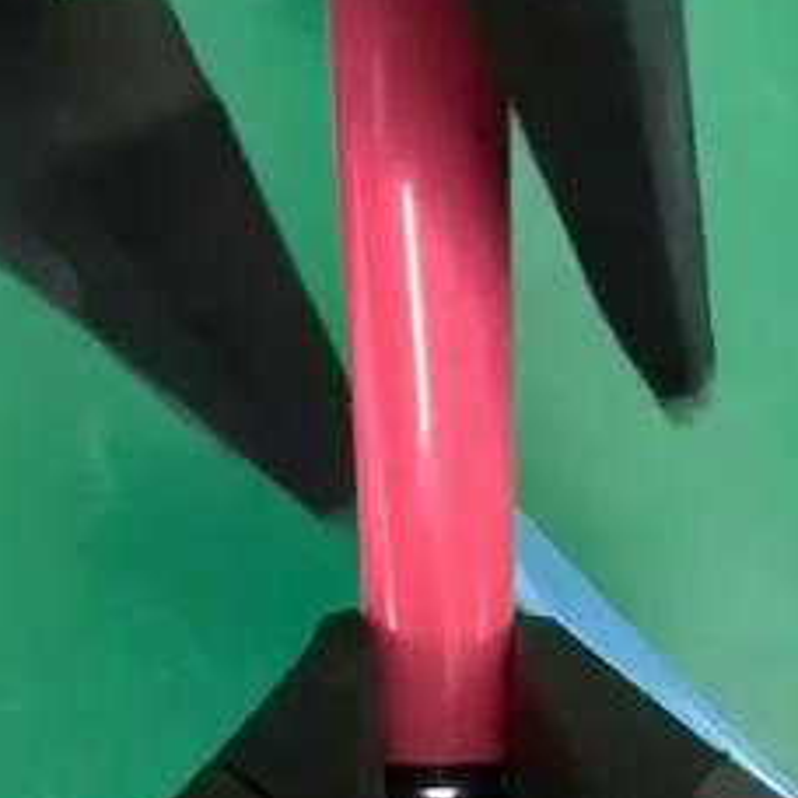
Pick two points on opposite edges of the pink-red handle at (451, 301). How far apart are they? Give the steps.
Real size ≈ 1.5 cm
Edge pixels: (349, 307), (510, 298)
Size in the image = sqrt((510 - 349)^2 + (307 - 298)^2) = 161 px
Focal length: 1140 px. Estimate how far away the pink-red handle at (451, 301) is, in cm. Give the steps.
Depth = focal length * real size / size in the image = 1140 * 1.5 / 161 = 10.6 cm
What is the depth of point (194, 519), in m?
0.214
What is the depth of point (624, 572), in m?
0.195
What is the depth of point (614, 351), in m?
0.212
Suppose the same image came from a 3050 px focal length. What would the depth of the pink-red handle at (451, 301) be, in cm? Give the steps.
Depth = focal length * real size / size in the image = 3050 * 1.5 / 161 = 28.4 cm
